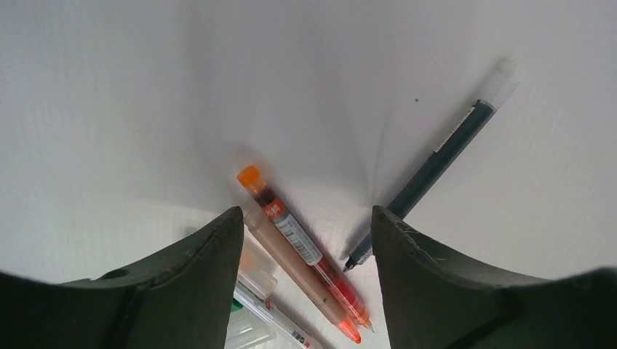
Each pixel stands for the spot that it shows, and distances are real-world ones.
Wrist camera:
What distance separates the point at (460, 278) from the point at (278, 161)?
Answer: The vector from the point at (460, 278) to the point at (278, 161) has a length of 9.4 centimeters.
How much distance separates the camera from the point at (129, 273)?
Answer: Measured from the camera, the point at (129, 273) is 7.3 centimeters away.
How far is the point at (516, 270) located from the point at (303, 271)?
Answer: The point at (516, 270) and the point at (303, 271) are 12.5 centimeters apart.
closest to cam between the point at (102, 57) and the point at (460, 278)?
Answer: Of the point at (102, 57) and the point at (460, 278), nearest the camera position is the point at (460, 278).
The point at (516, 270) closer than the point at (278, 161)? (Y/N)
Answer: N
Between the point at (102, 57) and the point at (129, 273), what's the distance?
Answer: Straight-line distance, the point at (102, 57) to the point at (129, 273): 9.2 centimeters.
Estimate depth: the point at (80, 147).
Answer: From the viewpoint of this photo, the point at (80, 147) is 13.3 centimeters away.
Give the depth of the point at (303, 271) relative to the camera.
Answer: The point at (303, 271) is at a depth of 16.0 centimeters.
